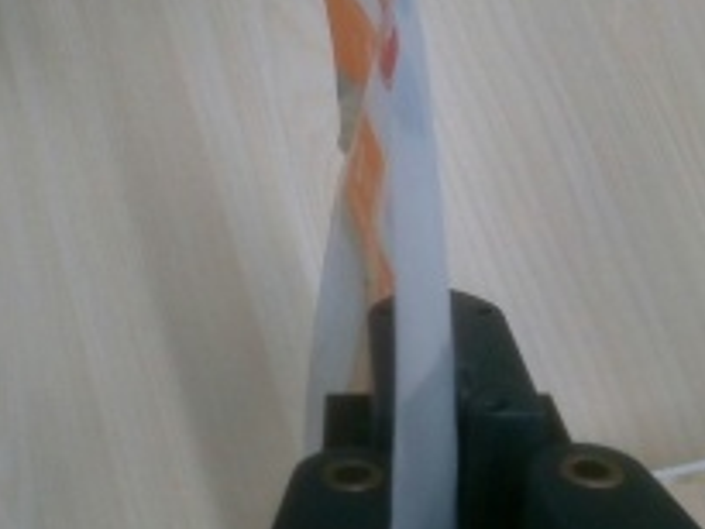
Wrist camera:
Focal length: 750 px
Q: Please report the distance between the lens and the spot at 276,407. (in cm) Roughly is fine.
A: 34 centimetres.
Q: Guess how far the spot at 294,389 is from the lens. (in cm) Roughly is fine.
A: Approximately 35 centimetres.
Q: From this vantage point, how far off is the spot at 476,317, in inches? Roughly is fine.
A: Roughly 4 inches.
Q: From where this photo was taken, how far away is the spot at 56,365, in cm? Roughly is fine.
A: Its depth is about 34 centimetres.
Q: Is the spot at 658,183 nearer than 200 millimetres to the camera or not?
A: no
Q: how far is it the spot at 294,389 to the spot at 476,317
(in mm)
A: The distance is about 252 millimetres.
